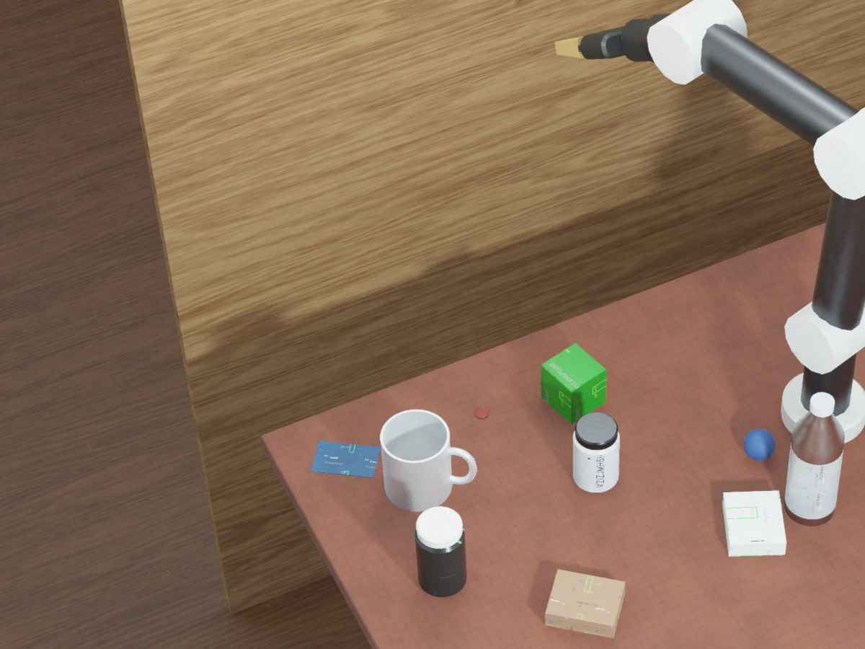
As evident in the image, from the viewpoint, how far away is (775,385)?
10.679 feet

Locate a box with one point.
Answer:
(584, 603)

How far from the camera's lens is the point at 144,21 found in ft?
10.04

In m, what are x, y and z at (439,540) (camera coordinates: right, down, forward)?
(0.009, 0.270, 2.948)

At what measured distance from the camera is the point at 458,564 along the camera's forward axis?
117.76 inches

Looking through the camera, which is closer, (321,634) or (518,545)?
(518,545)

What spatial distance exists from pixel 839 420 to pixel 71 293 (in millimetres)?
1858

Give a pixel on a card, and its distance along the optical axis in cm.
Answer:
(345,459), 319.6 cm

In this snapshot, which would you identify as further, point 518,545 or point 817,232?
point 817,232

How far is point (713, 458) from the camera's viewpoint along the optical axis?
317.2 cm

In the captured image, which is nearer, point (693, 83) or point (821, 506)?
point (821, 506)

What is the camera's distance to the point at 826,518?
308.4cm

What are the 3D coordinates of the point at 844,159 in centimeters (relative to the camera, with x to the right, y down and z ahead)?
(48.9, -19.6, 279.8)

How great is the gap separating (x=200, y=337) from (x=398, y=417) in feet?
1.66

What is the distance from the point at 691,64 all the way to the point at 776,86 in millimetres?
137

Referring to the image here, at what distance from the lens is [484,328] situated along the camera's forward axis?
12.416 ft

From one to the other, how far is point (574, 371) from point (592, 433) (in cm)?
14.5

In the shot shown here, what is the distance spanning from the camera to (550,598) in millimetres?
2992

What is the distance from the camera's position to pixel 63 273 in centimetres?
457.2
